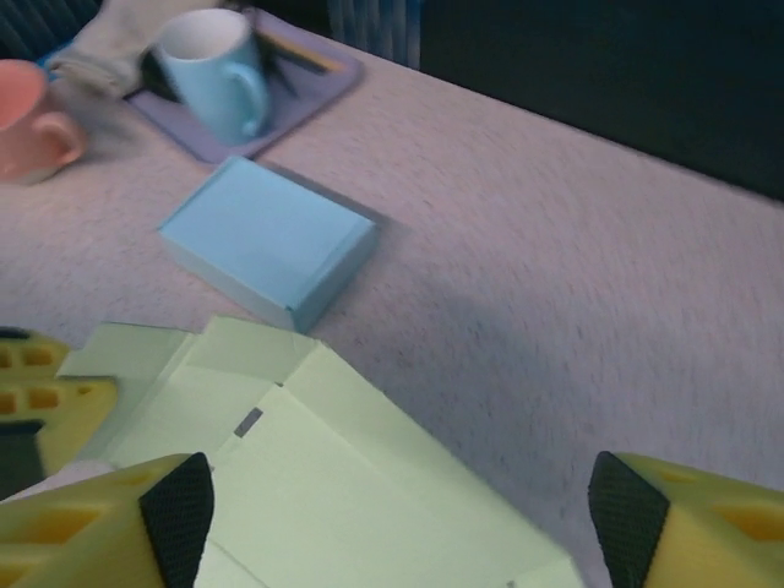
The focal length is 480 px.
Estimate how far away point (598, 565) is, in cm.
29.3
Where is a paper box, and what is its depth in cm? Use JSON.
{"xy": [338, 493], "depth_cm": 23.1}
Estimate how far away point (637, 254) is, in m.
0.41
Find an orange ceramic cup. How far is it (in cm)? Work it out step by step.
Pixel: (42, 140)
Opposite edges: (43, 70), (43, 179)
Span in the image = 179 - 70 = 109 px
Real span ~ 10.3 cm
Distance = focal length * real span / span in the image = 480 * 10.3 / 109 = 45.4 cm
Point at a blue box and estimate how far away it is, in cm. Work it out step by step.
Pixel: (273, 244)
Opposite edges: (228, 296), (301, 186)
Span in the image = sqrt((301 - 228)**2 + (296 - 186)**2) = 132 px
Real span ~ 11.1 cm
Distance = focal length * real span / span in the image = 480 * 11.1 / 132 = 40.4 cm
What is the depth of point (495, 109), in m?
0.51
